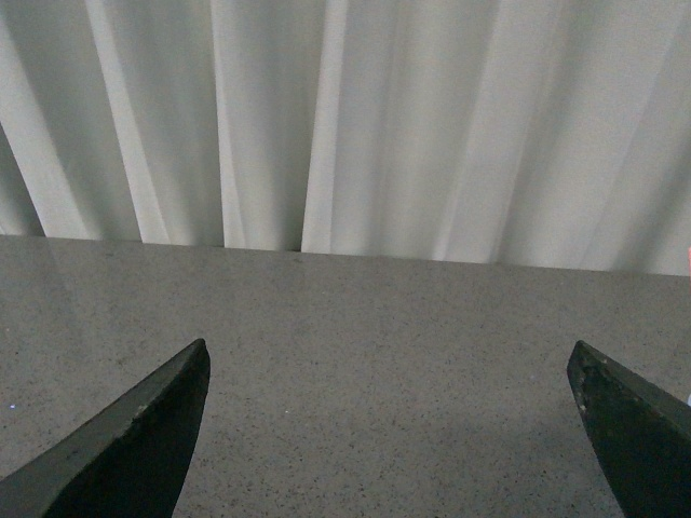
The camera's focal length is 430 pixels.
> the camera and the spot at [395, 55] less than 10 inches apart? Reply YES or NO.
NO
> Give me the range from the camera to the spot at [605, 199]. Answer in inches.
About 22.7 inches
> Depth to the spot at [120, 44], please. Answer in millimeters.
About 500 millimeters
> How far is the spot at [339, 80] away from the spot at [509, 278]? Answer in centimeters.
About 36.1 centimeters
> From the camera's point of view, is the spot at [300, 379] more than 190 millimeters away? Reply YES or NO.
YES
